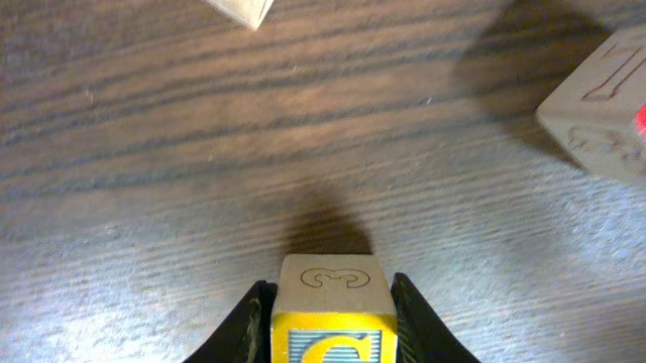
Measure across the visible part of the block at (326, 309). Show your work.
True size: about 2.8 cm
Edges: (273, 309), (395, 309)
Apparent size = 395 - 273 = 122 px
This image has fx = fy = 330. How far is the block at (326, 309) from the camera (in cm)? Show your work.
Depth = focal length * true size / apparent size = 330 * 2.8 / 122 = 7.6 cm
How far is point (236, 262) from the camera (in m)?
0.104
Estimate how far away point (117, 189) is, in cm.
9.7
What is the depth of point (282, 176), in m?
0.098
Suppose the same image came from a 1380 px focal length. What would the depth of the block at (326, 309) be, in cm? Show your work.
Depth = focal length * true size / apparent size = 1380 * 2.8 / 122 = 31.7 cm
